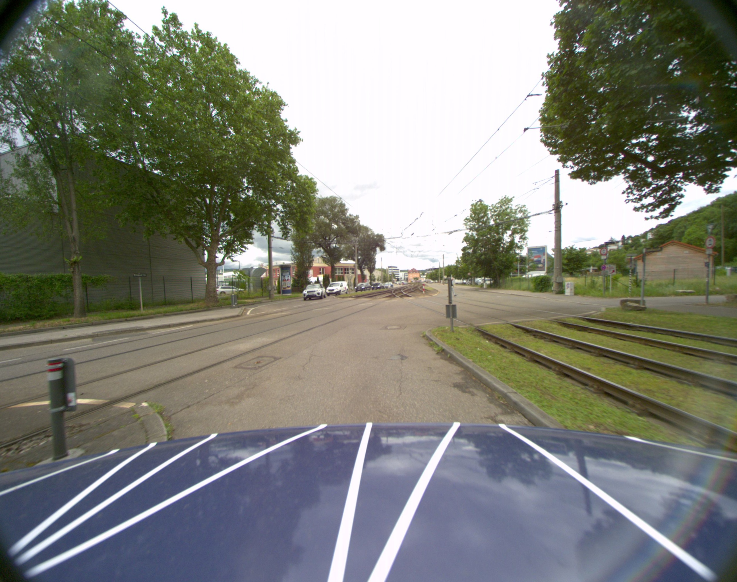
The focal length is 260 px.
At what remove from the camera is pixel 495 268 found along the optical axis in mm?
43851

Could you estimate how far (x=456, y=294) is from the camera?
2197 cm

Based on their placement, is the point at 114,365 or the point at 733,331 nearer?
the point at 114,365

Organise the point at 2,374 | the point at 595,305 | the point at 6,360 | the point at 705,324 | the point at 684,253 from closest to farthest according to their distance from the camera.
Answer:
the point at 2,374 < the point at 6,360 < the point at 705,324 < the point at 595,305 < the point at 684,253

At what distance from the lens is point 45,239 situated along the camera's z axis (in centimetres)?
1779

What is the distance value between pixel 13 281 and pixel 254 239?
15.9 metres

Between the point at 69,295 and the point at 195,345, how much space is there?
1669 cm

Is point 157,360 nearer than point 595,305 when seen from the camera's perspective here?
Yes

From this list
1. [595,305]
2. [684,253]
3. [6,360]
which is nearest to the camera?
[6,360]

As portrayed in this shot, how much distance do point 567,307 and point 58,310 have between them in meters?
28.7

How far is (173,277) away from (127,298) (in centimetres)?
644

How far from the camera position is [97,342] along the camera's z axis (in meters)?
8.72

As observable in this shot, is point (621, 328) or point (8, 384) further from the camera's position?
point (621, 328)

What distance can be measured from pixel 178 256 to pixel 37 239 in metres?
9.44

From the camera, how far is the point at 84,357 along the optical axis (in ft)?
22.1

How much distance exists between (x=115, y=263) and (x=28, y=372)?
21.3 m

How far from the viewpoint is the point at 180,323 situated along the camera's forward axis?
1178cm

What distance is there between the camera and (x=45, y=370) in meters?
5.73

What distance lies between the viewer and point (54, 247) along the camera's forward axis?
1817cm

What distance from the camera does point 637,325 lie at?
26.3 ft

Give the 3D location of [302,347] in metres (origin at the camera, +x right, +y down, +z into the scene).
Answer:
(-1.85, 1.47, 7.12)

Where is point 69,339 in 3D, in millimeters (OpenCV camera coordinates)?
(-10625, 1602, 9141)

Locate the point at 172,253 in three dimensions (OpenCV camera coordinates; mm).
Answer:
(-19756, -4052, 25898)
